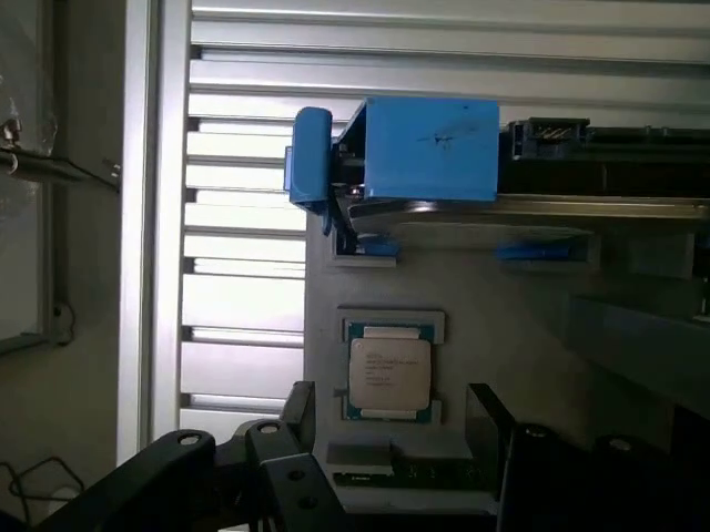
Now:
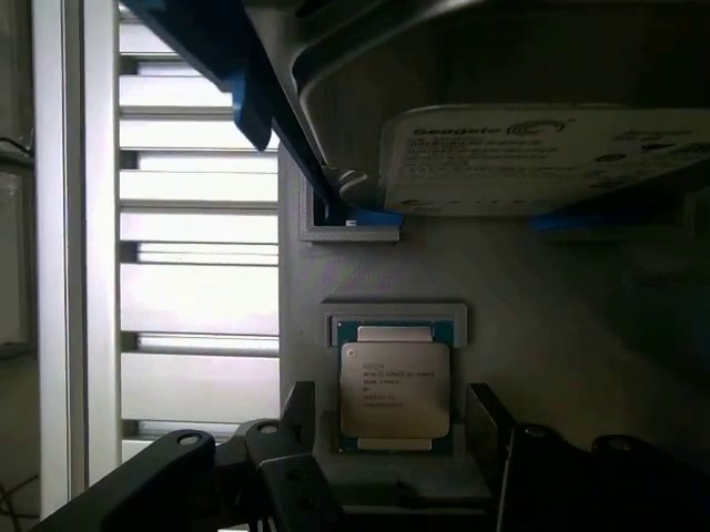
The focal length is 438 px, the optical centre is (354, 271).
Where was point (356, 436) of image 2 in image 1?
[360, 407]
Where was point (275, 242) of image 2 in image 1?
[303, 261]
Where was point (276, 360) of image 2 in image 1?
[301, 350]
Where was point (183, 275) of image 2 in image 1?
[231, 284]
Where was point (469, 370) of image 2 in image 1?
[446, 361]
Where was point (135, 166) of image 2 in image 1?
[195, 200]
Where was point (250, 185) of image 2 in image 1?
[283, 217]
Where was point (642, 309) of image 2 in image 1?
[574, 319]
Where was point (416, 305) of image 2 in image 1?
[407, 312]
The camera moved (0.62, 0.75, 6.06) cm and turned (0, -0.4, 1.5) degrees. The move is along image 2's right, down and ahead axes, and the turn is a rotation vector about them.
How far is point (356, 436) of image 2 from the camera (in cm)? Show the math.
Same point in image 1: (360, 407)
Lens distortion: small
Without the rotation = (360, 407) rotated by (0, 0.4, -1.5) degrees = (367, 407)
Parallax in y = 407 - 436 = -29 px
Pixels from centre = 407 - 271 = 136 px
Depth = (focal length * move down - pixels from centre * move ahead) / parallax = (438 * 0.75 - 136 * 6.06) / (-29) = (328.5 - 824.16) / (-29) = -495.66 / (-29) = 17.1 cm
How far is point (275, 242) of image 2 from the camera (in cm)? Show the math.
Same point in image 1: (303, 261)
Lens distortion: small
Without the rotation = (303, 261) rotated by (0, 0.4, -1.5) degrees = (306, 262)
Parallax in x = 306 - 275 = 31 px
Pixels from centre = 306 - 354 = -48 px
Depth = (focal length * move right - pixels from centre * move ahead) / parallax = (438 * 0.62 - (-48) * 6.06) / 31 = (271.56 - (-290.88)) / 31 = 562.44 / 31 = 18.1 cm
